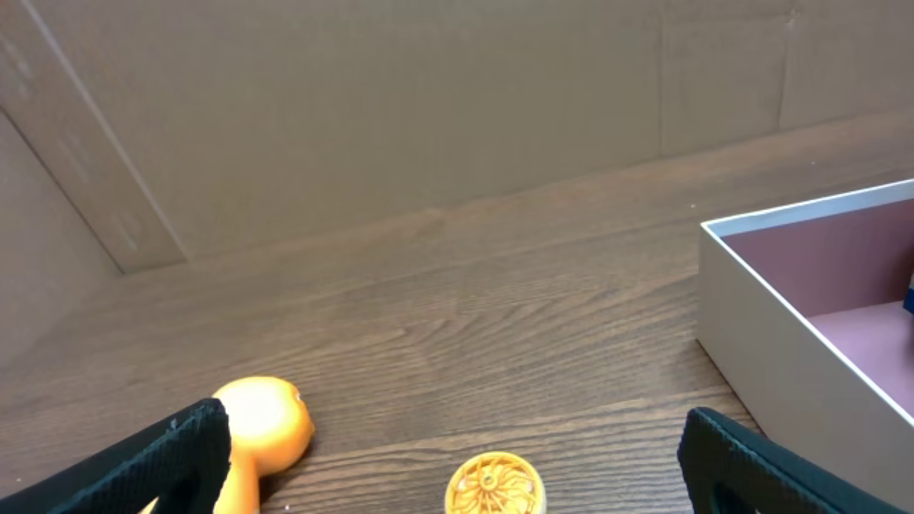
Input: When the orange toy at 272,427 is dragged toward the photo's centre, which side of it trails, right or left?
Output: left
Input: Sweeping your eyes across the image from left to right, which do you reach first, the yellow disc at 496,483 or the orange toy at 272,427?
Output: the orange toy
